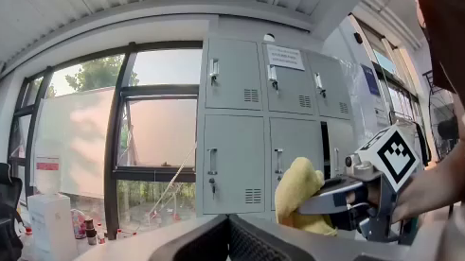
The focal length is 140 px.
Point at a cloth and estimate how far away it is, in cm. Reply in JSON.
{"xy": [303, 188], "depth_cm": 15.8}
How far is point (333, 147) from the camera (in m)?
0.590
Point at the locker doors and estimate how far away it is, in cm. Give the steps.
Pixel: (236, 146)
Endpoints: (205, 163), (263, 163)
Apparent size = 263 − 205 = 58 px
True size ≈ 25.0 cm
Distance from the camera = focal length × true size / apparent size = 140 × 25.0 / 58 = 60.3 cm
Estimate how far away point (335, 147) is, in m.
0.591
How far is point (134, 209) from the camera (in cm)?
127.6
